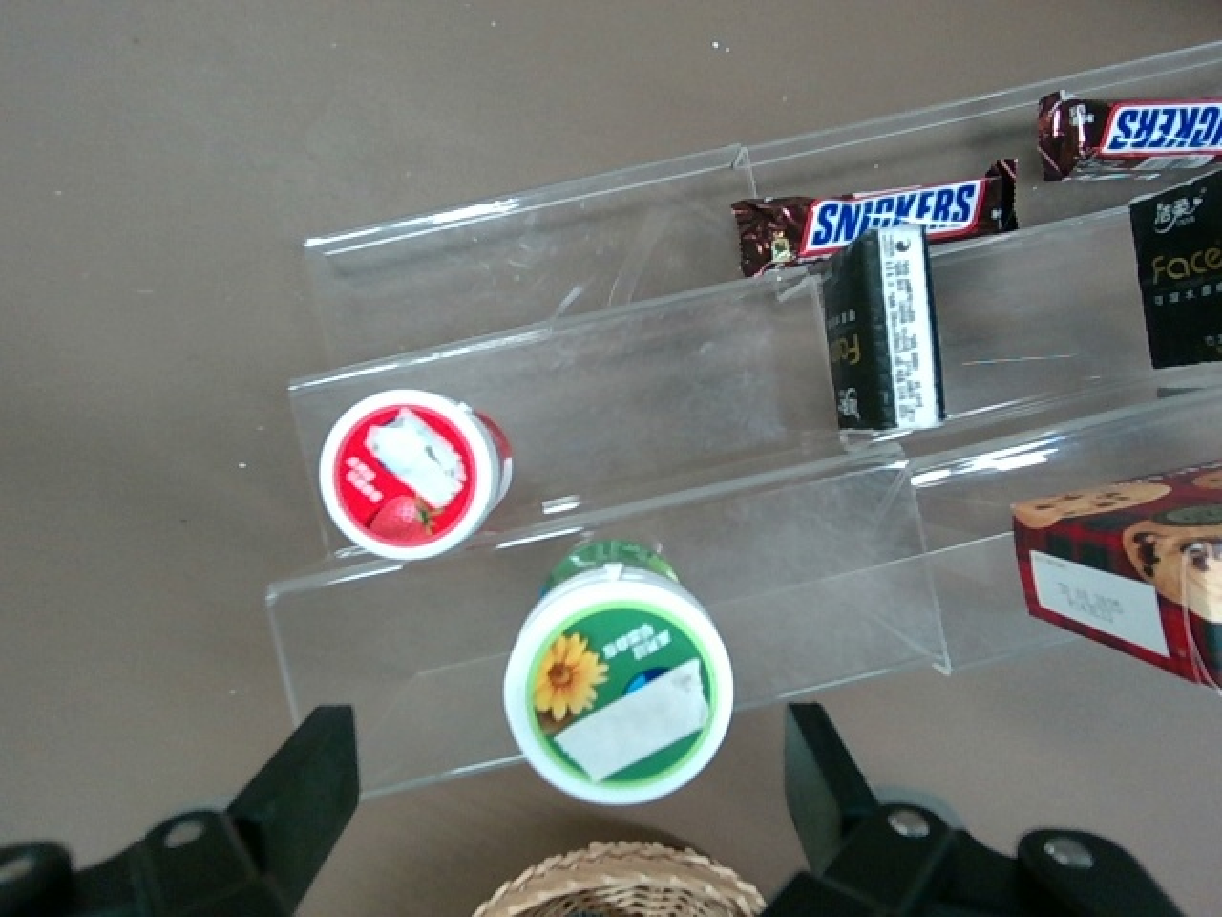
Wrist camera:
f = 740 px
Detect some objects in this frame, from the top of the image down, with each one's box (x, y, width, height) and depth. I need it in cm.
- clear acrylic display stand: [304, 42, 918, 325], 40.7 cm
- Snickers bar: [1037, 92, 185, 89], 36.5 cm
- Snickers bar: [733, 159, 285, 118], 36.8 cm
- small black box: [1128, 172, 94, 195], 29.5 cm
- small black box: [821, 225, 124, 205], 26.7 cm
- red white round container: [319, 390, 193, 170], 23.2 cm
- red cookie box: [1012, 462, 210, 226], 19.9 cm
- green white round container: [504, 541, 229, 263], 17.3 cm

